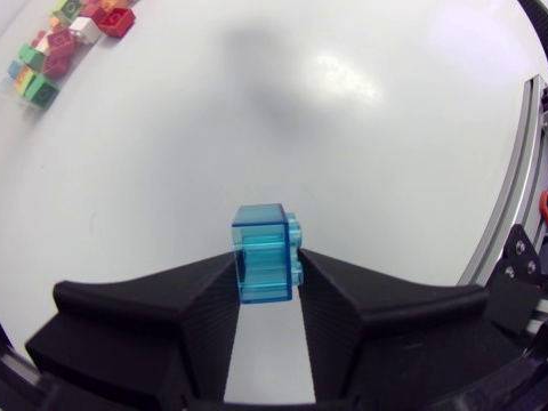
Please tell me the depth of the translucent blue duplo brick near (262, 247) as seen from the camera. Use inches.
Approximately 4.0 inches.
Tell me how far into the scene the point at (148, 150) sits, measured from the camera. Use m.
0.207 meters from the camera.
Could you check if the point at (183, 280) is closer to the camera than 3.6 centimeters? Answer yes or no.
no
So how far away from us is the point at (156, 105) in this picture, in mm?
It's roughly 210 millimeters from the lens.
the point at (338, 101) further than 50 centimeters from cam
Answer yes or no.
no
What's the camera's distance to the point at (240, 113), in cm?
Close to 21.1 centimeters.
